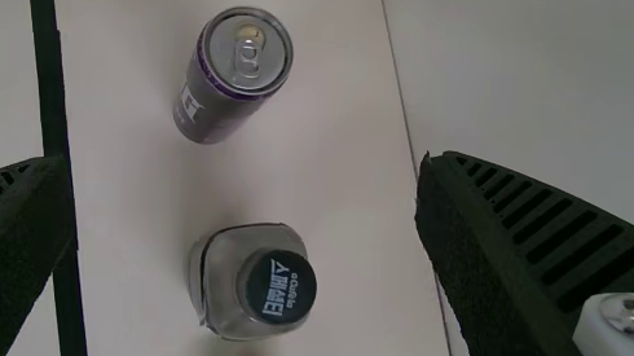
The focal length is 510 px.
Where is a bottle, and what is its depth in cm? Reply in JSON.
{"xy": [251, 281], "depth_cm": 25.6}
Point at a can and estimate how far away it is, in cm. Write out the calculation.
Position in the image: (243, 55)
Edge pixels: (197, 43), (259, 105)
Size in the image = √((259 − 197)² + (105 − 43)²) = 88 px
True size ≈ 5.0 cm
Distance = focal length × true size ÷ size in the image = 510 × 5.0 ÷ 88 = 29.0 cm
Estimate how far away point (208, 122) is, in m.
0.358
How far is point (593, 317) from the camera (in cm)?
6.2
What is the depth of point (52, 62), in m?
0.406
